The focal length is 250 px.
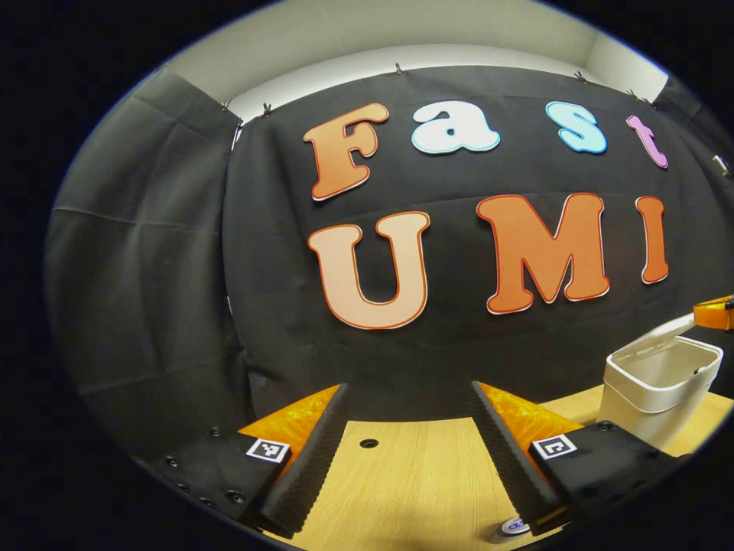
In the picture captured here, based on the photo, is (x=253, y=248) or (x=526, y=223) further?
(x=253, y=248)

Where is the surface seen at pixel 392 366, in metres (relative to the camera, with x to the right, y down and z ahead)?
(0.057, 0.256, 0.563)

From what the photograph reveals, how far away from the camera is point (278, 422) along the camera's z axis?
0.10 meters

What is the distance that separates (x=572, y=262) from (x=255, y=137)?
1.10 m

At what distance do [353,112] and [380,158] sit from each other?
0.795 ft

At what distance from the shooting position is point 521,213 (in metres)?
0.46

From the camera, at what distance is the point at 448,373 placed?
0.53m

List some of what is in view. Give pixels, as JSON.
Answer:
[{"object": "white garbage bin", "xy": [651, 398]}]

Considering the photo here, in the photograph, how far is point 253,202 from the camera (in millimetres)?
680

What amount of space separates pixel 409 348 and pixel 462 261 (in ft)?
0.86

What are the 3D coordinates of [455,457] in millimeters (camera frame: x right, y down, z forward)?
(173, 459, 372)

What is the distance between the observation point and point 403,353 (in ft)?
1.81

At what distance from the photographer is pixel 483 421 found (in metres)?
0.10

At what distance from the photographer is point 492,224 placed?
0.48m

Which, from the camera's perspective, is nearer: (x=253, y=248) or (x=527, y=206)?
(x=527, y=206)

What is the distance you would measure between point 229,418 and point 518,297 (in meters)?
0.87

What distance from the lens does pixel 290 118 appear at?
679 mm
